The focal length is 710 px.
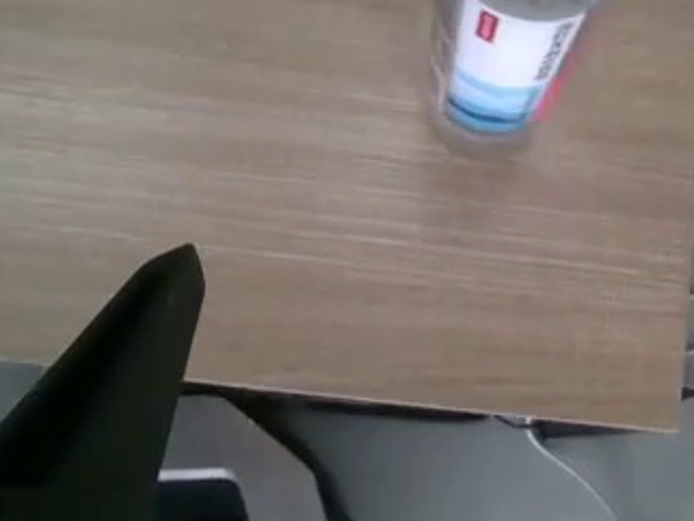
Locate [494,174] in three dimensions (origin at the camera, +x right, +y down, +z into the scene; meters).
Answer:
(0.075, -0.044, 0.355)

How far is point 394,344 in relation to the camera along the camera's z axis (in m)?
0.345

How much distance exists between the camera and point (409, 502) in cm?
106.0

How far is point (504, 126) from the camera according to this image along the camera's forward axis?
0.296 metres

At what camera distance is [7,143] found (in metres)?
0.373

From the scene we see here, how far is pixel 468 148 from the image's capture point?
1.132 feet

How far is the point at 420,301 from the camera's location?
348 millimetres

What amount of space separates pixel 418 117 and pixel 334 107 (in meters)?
0.043

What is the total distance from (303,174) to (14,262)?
148 millimetres

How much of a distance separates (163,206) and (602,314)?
0.225m

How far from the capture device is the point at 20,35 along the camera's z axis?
0.380 m

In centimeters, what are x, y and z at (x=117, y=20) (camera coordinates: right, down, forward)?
(-11.5, -12.1, 37.8)

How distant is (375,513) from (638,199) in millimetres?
834

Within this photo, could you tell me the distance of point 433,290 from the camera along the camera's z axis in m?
0.348

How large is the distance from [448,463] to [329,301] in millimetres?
785

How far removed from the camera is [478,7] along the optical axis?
212 mm

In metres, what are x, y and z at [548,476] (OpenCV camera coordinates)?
(0.313, 0.335, 1.052)

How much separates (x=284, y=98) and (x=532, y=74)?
0.516ft
